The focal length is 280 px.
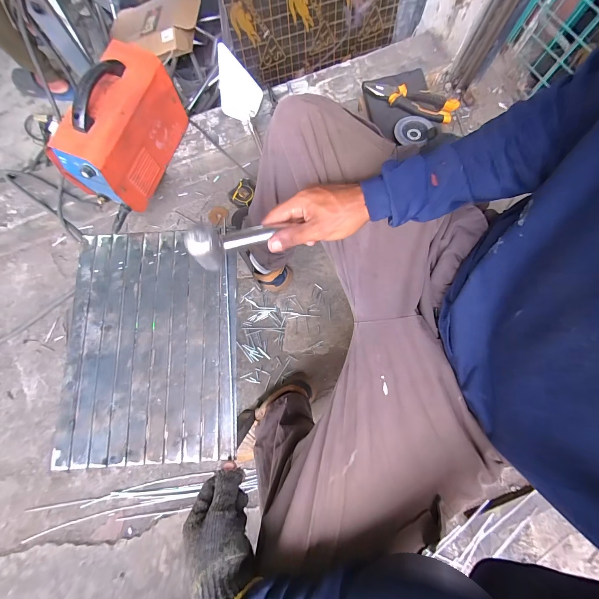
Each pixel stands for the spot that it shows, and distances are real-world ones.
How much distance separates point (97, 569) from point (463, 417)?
3.104 feet

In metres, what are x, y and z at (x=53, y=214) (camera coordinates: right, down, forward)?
(-0.698, -0.241, 0.783)

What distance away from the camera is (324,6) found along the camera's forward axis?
2.660 ft

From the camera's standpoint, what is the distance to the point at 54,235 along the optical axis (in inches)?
33.65

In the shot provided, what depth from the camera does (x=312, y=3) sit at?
0.795m

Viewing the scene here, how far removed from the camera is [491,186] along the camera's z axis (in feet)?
1.012

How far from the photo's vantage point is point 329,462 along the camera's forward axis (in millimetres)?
342

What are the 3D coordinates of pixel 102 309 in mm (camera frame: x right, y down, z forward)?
(-305, 15, 432)

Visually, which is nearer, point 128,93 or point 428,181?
point 428,181

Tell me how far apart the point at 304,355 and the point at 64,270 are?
0.776 m

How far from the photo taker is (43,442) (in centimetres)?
75.2

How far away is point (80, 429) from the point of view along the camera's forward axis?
398mm

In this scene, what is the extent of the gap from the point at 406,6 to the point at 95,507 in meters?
1.769

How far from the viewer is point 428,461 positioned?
33.4 centimetres

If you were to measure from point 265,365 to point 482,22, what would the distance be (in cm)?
115.9

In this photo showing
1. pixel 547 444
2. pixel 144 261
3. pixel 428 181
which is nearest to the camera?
pixel 547 444

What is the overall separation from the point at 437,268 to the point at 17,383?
3.585 ft

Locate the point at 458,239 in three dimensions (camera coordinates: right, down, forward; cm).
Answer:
(21.6, -8.3, 38.3)

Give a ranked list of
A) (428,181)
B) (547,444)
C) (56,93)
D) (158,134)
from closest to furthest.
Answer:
(547,444) < (428,181) < (158,134) < (56,93)

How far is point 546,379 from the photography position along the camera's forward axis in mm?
226

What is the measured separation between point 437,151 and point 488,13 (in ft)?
2.813

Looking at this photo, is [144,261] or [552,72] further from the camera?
[552,72]

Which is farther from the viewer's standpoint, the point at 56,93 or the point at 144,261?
the point at 56,93
